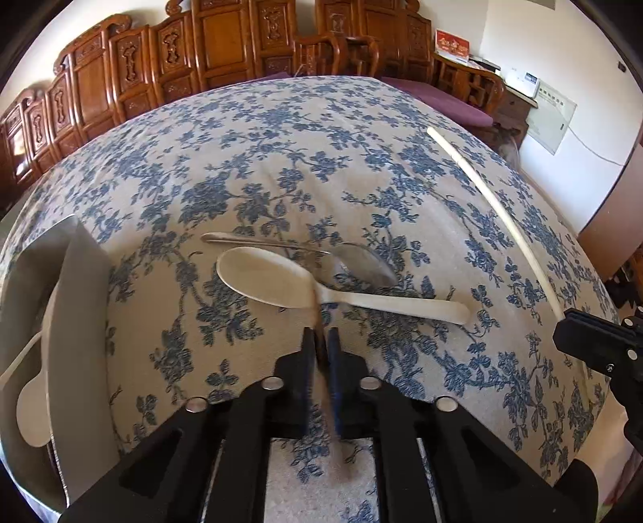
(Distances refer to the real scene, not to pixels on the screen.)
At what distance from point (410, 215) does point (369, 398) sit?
16.0 cm

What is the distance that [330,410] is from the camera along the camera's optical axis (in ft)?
0.367

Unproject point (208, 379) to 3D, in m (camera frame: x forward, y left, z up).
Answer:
(0.117, 0.062, -0.058)

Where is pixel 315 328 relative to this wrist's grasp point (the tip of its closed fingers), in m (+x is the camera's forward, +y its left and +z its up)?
(0.003, 0.003, 0.005)

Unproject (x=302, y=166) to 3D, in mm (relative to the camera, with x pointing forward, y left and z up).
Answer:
(224, 19, 104)

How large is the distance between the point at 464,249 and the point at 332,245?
0.107 metres

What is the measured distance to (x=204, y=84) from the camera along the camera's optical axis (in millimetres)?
799

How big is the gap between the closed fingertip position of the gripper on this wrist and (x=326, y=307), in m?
0.021

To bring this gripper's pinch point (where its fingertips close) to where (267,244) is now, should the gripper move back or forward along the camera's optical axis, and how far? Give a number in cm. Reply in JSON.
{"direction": "forward", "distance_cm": 3.8}

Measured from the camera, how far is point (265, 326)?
136 millimetres

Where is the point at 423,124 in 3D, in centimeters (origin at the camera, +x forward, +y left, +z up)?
(31.6, -16.2, 23.6)

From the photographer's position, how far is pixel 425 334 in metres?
0.136

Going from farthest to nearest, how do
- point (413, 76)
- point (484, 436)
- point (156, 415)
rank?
point (413, 76)
point (156, 415)
point (484, 436)

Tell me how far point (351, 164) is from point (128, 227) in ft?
0.748

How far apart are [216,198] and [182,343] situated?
0.128 metres

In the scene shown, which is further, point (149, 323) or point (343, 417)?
point (149, 323)

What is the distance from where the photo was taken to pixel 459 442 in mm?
49

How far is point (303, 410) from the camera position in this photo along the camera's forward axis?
0.071 meters

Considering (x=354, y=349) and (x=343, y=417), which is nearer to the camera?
(x=343, y=417)

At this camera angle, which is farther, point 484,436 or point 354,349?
point 354,349

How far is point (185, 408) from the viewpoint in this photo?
0.207ft

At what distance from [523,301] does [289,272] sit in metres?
0.183

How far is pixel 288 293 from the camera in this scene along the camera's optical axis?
14.0cm

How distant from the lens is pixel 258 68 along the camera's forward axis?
0.832m

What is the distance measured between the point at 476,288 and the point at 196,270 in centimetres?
19.9

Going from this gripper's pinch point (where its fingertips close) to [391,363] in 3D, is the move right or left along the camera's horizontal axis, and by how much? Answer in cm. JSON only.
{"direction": "right", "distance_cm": 3.9}

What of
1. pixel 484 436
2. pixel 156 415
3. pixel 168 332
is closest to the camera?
pixel 484 436
